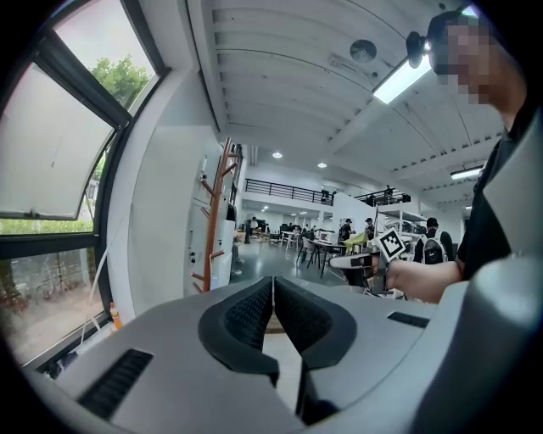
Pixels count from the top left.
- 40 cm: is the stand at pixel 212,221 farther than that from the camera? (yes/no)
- yes
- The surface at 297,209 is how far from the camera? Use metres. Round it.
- Estimated at 5.15 m.
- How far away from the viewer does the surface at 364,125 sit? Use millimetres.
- Its depth is about 1310 mm.
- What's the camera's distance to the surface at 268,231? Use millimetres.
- The depth is 5004 mm.
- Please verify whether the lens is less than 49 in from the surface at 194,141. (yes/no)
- yes
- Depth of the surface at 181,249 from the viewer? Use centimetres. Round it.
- Looks like 59 cm.
